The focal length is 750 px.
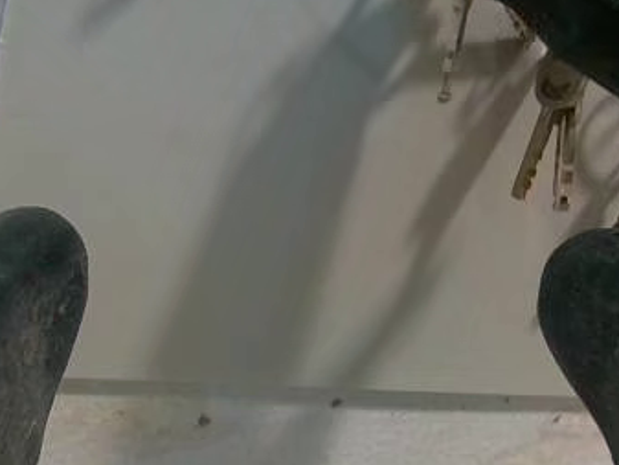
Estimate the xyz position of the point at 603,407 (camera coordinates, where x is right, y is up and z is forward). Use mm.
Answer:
(35, -21, 93)

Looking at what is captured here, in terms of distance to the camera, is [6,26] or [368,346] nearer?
[6,26]

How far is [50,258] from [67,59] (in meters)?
0.134

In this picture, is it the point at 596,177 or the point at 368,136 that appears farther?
the point at 596,177

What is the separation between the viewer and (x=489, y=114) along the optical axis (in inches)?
10.38

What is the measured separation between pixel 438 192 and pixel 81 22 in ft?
0.444

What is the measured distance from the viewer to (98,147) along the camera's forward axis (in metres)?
0.219

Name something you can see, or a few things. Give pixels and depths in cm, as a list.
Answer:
- thin key [452, 41]: 24.6 cm

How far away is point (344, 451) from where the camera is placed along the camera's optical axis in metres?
0.311

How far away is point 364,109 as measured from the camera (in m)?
0.245

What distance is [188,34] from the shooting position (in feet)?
0.703

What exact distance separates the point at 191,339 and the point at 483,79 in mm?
134

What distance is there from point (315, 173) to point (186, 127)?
4.7 centimetres

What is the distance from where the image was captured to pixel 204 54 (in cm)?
21.8

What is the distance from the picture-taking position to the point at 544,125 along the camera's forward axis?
0.846 ft

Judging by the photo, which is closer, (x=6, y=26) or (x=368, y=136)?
(x=6, y=26)

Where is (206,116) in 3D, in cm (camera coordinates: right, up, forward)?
(-3.2, 3.6, 22.7)

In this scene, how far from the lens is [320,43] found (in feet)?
0.755
